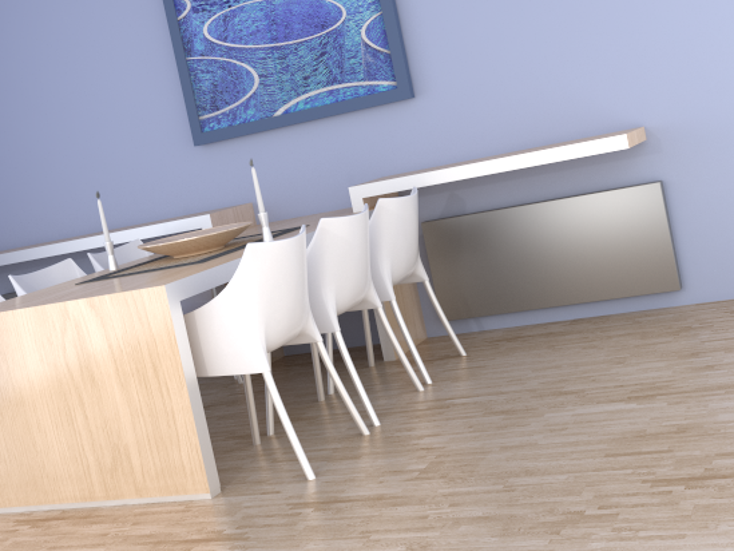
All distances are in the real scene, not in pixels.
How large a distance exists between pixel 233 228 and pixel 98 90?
83.7 inches

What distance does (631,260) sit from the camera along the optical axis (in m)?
5.50

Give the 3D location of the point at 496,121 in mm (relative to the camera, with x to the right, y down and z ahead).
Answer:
(619, -740, 5696)

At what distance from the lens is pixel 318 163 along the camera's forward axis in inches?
239

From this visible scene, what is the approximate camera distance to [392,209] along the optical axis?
497 centimetres

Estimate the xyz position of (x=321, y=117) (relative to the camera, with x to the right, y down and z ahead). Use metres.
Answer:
(-0.23, -0.80, 5.95)

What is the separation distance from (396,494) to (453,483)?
6.8 inches

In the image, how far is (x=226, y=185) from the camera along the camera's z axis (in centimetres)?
630

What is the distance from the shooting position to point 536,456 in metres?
3.64

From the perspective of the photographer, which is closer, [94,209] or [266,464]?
[266,464]

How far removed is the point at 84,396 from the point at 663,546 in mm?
2059

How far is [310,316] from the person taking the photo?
4.26 meters

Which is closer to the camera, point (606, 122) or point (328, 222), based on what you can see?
point (328, 222)

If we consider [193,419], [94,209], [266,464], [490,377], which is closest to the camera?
[193,419]

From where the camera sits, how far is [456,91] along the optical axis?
5.74 m

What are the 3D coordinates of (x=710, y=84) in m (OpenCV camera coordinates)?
(1.52, -0.84, 5.31)

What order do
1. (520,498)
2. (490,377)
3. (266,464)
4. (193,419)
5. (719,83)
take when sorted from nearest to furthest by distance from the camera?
1. (520,498)
2. (193,419)
3. (266,464)
4. (490,377)
5. (719,83)

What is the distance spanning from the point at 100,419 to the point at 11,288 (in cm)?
325

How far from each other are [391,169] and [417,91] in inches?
16.2

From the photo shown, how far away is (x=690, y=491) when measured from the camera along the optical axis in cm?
308

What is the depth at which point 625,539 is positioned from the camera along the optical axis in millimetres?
2846

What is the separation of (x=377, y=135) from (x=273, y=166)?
610 millimetres

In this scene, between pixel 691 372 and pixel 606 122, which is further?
pixel 606 122
